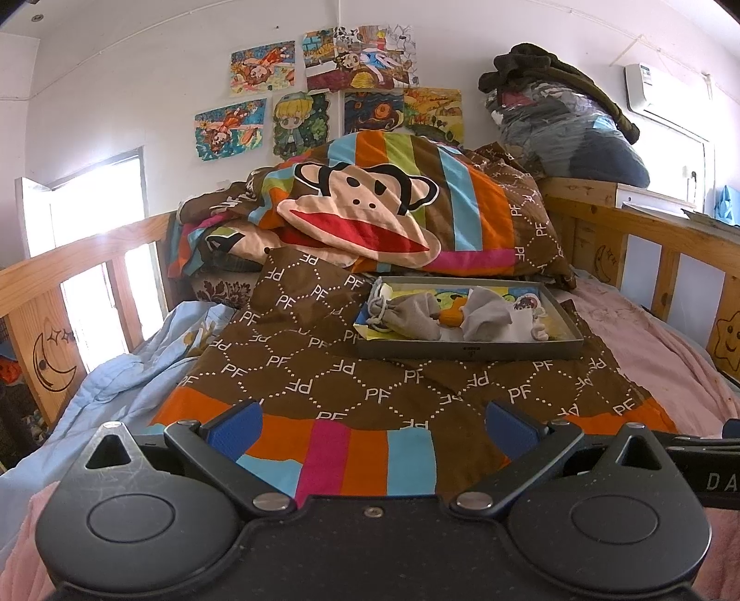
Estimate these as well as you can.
**Question:** Locate the monkey-print duvet and estimate the distance from the camera (cm). Not visible? Then just say NOT_FOUND.
**Answer:** (x=370, y=203), 72.4 centimeters

**Question:** Report the depth value at point (x=281, y=64).
**Answer:** ~122.0 centimeters

**Question:** Verify: point (x=403, y=254) has smaller depth from the camera than point (x=586, y=412). Answer yes or no.
**Answer:** no

